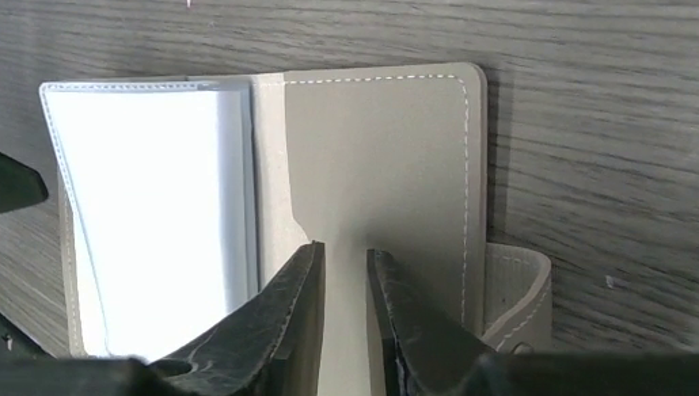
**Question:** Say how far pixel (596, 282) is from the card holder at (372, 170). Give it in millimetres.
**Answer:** 58 mm

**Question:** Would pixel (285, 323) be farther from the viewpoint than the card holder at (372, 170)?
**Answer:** No

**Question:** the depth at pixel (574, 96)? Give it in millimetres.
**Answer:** 121 mm

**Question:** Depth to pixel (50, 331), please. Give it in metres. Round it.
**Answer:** 0.29 m

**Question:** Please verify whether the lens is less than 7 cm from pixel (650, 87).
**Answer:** No

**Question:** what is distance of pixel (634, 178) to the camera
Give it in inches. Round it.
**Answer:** 5 in

